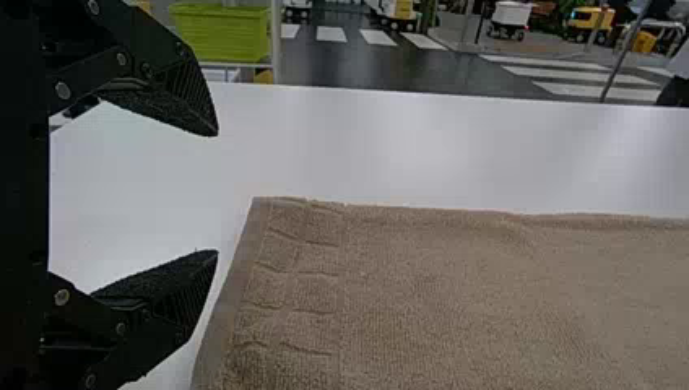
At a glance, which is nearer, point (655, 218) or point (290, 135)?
point (655, 218)

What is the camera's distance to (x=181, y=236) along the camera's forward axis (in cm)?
26.6

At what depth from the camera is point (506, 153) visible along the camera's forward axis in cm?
44.5

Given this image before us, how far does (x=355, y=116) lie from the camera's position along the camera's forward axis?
20.33 inches

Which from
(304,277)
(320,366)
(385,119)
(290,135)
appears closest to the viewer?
(320,366)

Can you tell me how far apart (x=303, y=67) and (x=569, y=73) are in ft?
12.894

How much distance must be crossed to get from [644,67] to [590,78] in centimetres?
208.2

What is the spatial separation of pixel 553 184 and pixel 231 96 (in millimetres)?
461

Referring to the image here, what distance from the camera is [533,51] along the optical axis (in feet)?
21.378

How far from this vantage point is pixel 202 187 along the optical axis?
32.3 centimetres

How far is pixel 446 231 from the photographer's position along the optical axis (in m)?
0.290

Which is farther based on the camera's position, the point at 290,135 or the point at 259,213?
the point at 290,135

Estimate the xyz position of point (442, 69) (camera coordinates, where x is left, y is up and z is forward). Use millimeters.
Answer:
(-1361, 1728, 4868)

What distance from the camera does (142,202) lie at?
298 millimetres

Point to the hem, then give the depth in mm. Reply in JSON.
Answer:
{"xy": [236, 309], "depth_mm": 205}

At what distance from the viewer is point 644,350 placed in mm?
204

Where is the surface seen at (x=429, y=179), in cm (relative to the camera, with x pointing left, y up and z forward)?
(-8.9, 1.5, 37.0)

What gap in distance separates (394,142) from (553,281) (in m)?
0.255
